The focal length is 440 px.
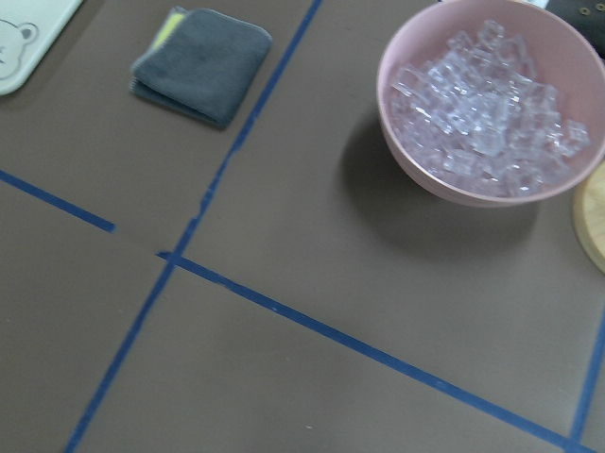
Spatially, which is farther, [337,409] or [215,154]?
[215,154]

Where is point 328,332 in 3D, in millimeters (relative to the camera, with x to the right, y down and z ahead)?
(23, 102, 413)

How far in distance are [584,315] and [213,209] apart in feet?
1.23

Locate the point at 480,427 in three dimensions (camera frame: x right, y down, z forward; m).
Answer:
(0.157, 0.179, 0.386)

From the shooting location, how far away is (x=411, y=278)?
42.5 cm

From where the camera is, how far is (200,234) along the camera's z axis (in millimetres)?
444

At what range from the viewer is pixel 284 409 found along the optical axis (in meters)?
0.40

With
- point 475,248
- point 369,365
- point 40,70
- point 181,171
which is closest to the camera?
point 369,365

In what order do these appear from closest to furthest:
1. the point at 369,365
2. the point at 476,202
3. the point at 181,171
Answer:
the point at 476,202 → the point at 369,365 → the point at 181,171

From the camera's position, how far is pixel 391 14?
0.52m

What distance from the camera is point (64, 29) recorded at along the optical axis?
52.2 cm

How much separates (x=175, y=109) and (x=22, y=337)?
0.28 metres

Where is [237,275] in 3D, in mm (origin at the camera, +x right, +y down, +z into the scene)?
(-65, 49, 430)

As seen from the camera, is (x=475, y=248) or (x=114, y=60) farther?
(x=114, y=60)

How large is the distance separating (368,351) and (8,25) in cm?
56.4

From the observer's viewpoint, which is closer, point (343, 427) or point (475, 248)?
point (343, 427)

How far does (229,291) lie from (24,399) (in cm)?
21.2

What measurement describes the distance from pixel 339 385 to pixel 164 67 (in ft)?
1.24

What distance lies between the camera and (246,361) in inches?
16.03

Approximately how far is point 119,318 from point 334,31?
393 mm

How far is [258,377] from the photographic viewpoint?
0.40m

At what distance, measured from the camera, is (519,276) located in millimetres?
423

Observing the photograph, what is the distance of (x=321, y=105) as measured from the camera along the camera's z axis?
48.3 centimetres
